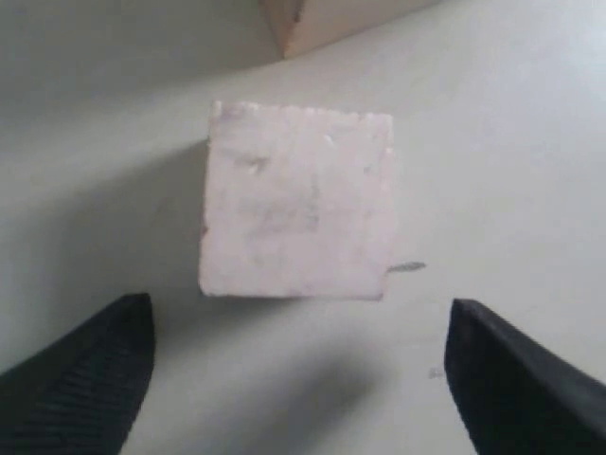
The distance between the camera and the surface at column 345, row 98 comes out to 0.137m.
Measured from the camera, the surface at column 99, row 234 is 0.126m away.
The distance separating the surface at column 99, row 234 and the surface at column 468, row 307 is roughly 0.096m.
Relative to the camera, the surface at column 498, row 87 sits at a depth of 0.143m.
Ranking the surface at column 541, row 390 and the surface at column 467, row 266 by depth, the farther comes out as the surface at column 467, row 266.
